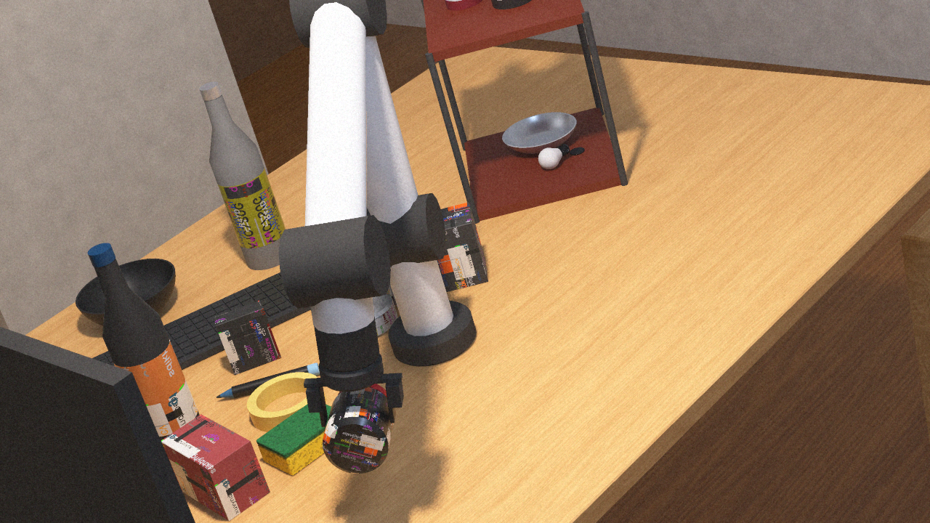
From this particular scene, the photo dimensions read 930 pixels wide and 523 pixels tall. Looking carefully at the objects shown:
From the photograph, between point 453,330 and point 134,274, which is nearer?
point 453,330

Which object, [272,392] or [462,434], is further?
[272,392]

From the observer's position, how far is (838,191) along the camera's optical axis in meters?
2.26

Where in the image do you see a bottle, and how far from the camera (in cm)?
[142,346], 200.7 cm

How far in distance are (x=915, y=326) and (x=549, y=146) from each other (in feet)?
2.14

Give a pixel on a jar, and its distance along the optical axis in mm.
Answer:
[358,430], 1766 mm

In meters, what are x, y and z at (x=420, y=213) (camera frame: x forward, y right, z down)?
(2.044, -0.057, -0.061)

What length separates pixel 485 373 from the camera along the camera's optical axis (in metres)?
2.08

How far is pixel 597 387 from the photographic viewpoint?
6.512 feet

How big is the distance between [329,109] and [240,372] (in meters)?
0.55

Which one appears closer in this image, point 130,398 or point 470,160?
point 130,398

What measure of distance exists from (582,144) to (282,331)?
59.2cm

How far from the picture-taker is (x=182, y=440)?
1.97m

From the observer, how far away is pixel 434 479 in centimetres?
190.5

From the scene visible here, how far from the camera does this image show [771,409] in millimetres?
3411

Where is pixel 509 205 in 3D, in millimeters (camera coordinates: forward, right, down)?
(2450, 68, -85)

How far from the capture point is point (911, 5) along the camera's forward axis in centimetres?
448.5

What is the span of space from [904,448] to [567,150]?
111.5 centimetres

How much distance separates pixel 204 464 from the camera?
6.264ft
